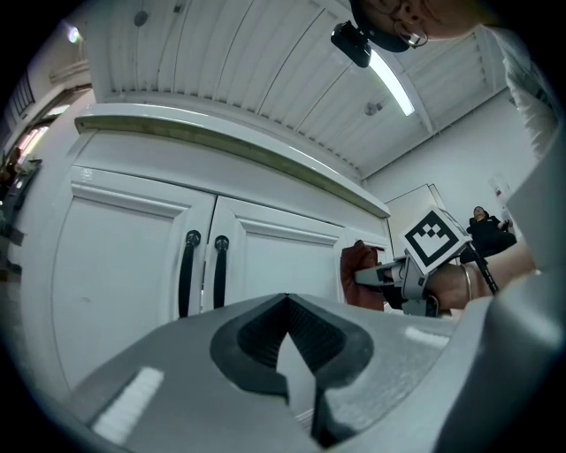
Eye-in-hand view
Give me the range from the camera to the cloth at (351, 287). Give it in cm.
22.9 cm
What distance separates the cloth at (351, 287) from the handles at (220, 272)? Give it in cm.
23.2 cm
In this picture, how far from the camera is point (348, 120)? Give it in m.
1.793 m
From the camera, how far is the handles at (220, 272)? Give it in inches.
5.4 in
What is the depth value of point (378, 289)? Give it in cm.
19.2 cm
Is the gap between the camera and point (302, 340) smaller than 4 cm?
No
